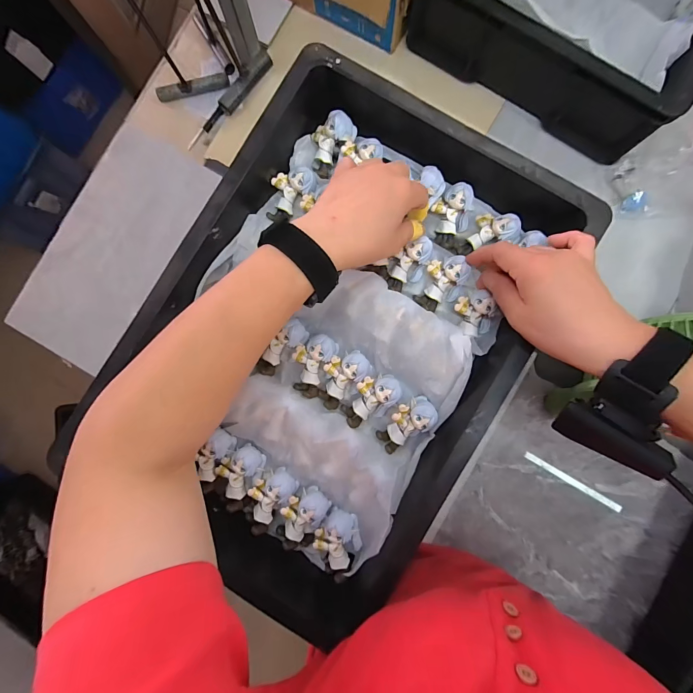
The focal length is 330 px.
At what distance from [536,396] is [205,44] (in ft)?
2.702

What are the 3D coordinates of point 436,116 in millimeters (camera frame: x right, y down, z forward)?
(82, -210, 299)

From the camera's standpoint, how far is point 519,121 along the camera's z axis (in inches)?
22.12

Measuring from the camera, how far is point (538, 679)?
0.202 meters

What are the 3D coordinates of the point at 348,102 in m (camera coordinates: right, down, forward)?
(0.002, -0.243, 0.327)

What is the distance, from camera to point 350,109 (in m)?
0.333

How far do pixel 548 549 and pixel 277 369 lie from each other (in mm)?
518

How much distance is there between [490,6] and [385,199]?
413 millimetres

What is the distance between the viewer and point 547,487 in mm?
521

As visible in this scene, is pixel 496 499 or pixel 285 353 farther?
pixel 496 499

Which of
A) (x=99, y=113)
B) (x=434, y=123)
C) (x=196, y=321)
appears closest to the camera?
(x=196, y=321)

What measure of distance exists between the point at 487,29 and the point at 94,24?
4.510 feet

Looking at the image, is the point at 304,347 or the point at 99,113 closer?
the point at 304,347

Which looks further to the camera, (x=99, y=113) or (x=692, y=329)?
(x=99, y=113)

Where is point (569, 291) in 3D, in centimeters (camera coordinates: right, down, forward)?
(15.9, -3.9, 23.5)

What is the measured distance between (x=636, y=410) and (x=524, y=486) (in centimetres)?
37.6

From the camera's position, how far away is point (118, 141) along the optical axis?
0.576m

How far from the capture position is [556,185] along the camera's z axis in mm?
293

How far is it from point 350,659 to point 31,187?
2.019 metres

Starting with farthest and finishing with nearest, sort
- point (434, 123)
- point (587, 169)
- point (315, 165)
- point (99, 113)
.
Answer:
1. point (99, 113)
2. point (587, 169)
3. point (315, 165)
4. point (434, 123)

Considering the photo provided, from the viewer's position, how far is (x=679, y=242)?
0.530 metres

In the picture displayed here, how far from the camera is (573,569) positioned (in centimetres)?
50.8

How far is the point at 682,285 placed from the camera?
517 millimetres
